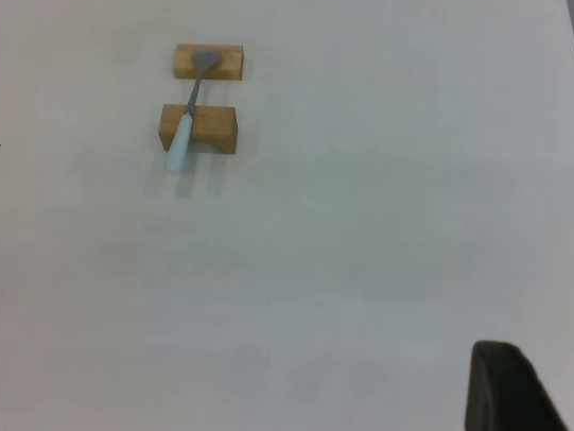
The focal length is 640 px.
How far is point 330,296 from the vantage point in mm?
494

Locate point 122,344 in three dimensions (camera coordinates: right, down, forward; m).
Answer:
(-0.120, 0.094, 0.477)

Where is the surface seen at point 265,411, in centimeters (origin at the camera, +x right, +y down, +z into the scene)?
(-1.5, 13.7, 45.3)

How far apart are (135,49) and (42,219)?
0.189 meters

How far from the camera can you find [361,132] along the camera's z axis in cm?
56.7

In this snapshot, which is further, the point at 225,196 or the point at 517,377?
the point at 225,196

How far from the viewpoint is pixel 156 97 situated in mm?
586

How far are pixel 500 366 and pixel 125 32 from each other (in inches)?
22.99

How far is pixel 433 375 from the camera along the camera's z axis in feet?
1.524

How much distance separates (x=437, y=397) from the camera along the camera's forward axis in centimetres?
45.7

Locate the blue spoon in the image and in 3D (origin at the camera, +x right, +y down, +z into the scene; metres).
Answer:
(188, 124), at (-0.080, -0.073, 0.523)

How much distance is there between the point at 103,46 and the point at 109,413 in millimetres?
342

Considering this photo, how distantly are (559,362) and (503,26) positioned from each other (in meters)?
0.331

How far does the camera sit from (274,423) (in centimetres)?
45.0

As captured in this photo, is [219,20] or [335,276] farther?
[219,20]

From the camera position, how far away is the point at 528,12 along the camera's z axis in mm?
634

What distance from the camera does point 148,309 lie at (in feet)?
1.608

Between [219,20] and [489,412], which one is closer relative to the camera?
[489,412]
